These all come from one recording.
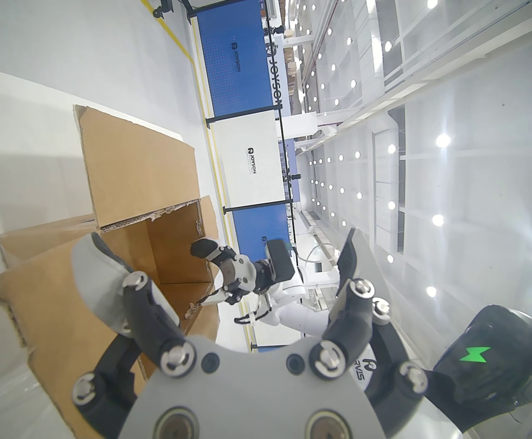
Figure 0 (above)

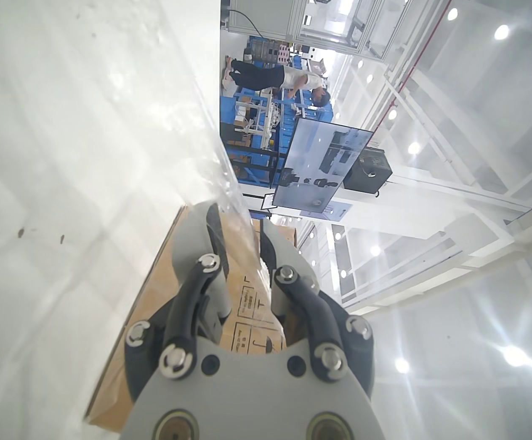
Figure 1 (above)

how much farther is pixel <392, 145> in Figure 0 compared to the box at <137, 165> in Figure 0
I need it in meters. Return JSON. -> {"value_m": 4.33}
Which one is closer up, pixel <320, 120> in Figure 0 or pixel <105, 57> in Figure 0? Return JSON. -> {"value": "pixel <105, 57> in Figure 0"}
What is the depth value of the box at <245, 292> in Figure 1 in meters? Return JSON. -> {"value_m": 0.22}
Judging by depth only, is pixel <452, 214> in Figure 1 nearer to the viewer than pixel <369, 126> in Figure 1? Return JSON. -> {"value": true}
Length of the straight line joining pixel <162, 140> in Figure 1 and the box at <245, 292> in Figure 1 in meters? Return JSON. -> {"value_m": 0.18}
